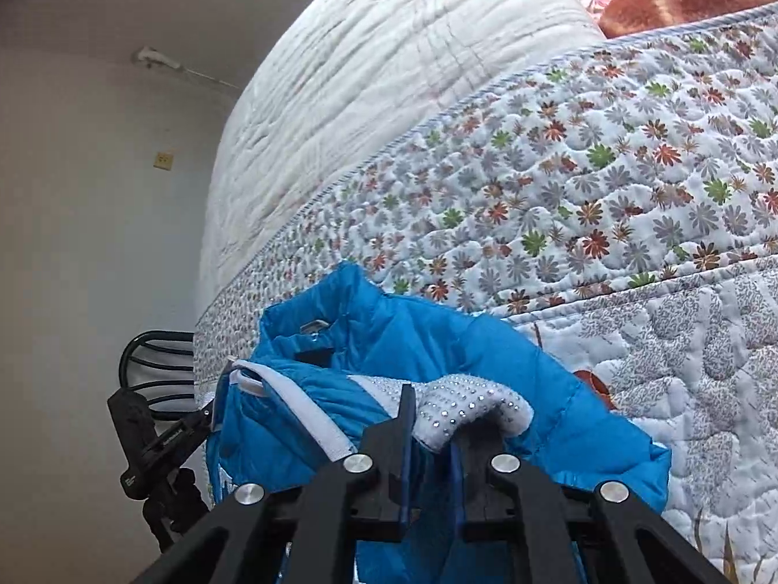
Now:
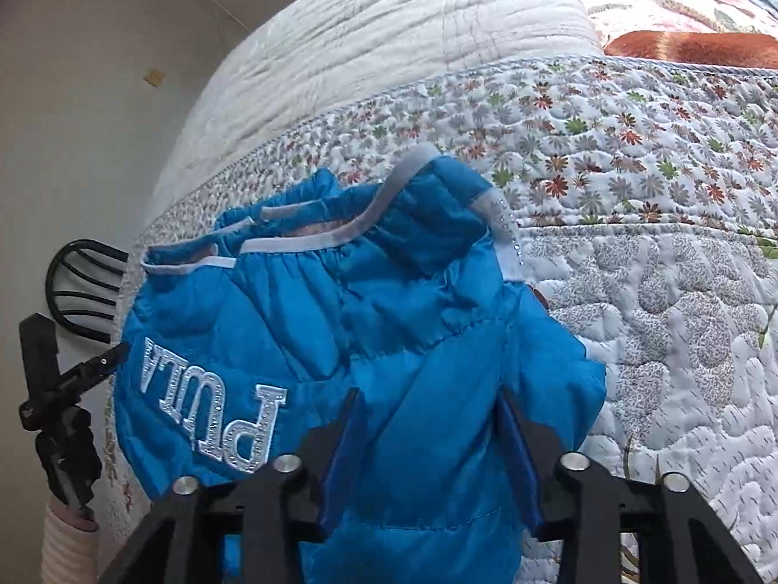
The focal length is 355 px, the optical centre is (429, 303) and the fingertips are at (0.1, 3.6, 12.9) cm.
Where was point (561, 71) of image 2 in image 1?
[563, 79]
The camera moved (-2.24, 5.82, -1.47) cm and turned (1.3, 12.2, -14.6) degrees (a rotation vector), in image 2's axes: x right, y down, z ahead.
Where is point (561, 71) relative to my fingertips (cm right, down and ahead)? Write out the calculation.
Same point in image 1: (563, 79)
Lens distortion: too large to triangulate
Depth ~ 20.1 cm
Right of the camera ~ 9.4 cm
Down from the camera ~ -16.6 cm
Offset = (right, down, depth) - fingertips = (9.4, -16.6, 20.1) - (0.1, 3.6, 12.9) = (9.3, -20.2, 7.2) cm
Would closing now pinch that exact spot? no
